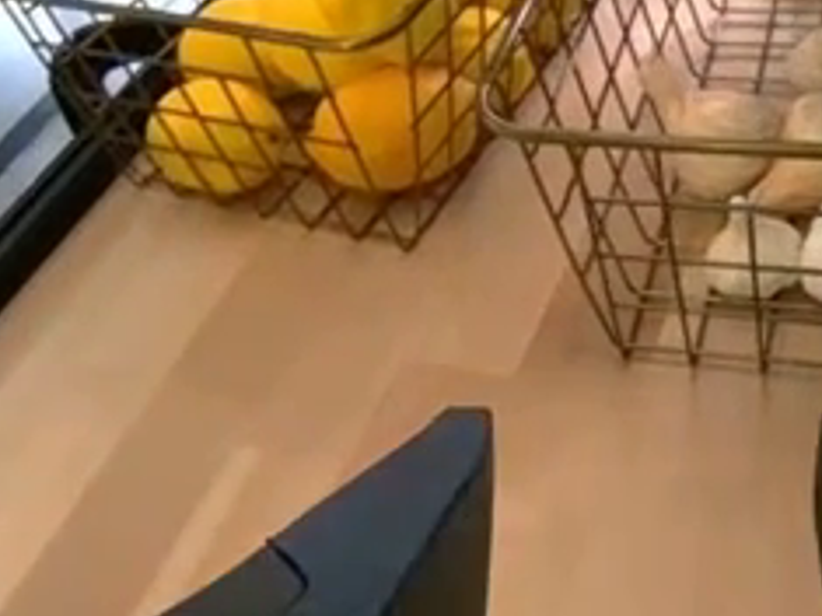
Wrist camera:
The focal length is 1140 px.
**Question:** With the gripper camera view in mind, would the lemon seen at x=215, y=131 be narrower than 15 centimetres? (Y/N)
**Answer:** Y

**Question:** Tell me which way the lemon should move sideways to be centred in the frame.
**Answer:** right

